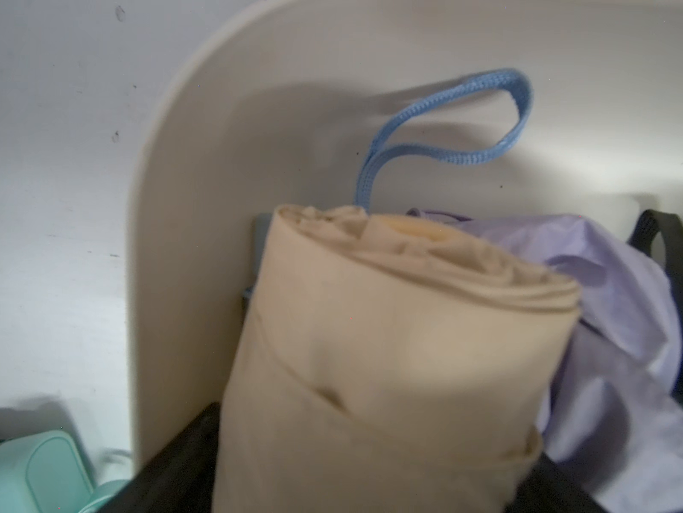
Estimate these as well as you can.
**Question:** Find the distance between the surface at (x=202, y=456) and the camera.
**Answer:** approximately 7.9 centimeters

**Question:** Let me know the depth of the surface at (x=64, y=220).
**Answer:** approximately 14.1 centimeters

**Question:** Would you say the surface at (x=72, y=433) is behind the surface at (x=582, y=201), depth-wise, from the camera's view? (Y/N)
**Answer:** Y

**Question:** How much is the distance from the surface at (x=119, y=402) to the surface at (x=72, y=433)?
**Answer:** approximately 3.3 centimeters

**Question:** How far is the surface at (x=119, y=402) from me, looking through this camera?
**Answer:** approximately 15.6 centimeters

